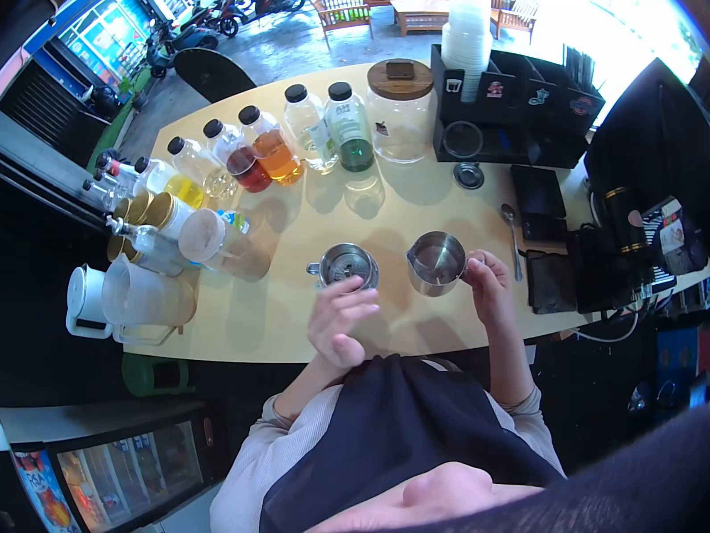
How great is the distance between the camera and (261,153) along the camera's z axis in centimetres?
54.7

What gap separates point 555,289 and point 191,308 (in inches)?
33.85

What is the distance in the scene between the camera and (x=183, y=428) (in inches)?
44.56

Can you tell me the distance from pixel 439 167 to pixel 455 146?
0.232ft

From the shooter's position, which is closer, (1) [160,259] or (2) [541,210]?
(2) [541,210]

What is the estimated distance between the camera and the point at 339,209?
0.597 m

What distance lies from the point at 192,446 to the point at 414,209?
168.6 cm

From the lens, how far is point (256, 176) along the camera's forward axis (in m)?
0.612

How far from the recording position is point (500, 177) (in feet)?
1.811

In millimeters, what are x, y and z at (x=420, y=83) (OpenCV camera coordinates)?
(121, -331, 402)

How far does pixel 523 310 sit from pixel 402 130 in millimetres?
507

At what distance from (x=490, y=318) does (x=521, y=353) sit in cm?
9.2

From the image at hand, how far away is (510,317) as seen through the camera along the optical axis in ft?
1.053

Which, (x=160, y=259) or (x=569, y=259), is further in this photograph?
(x=160, y=259)

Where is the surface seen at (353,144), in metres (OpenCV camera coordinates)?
(-0.002, -0.278, 0.580)

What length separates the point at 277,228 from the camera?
1.993 ft

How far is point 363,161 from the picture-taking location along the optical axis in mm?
587

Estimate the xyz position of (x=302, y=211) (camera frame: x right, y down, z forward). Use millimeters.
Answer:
(-118, -125, 608)

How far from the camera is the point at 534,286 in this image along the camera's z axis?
1.609ft

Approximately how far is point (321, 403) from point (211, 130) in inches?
20.07
